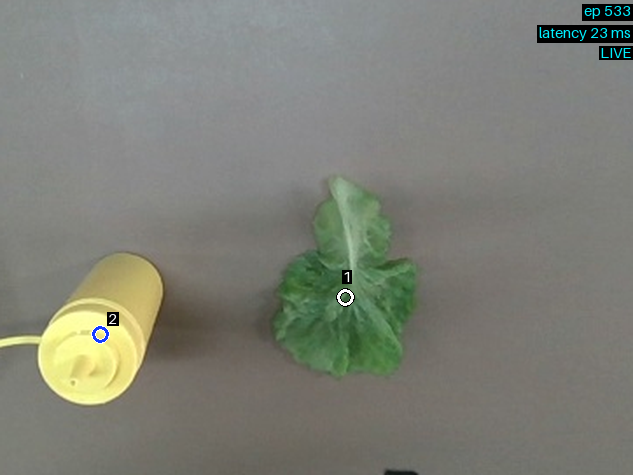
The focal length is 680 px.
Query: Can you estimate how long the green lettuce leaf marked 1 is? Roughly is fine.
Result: 6 inches
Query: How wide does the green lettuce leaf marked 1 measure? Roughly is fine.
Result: 4 inches
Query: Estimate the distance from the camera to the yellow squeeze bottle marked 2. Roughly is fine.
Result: 16 inches
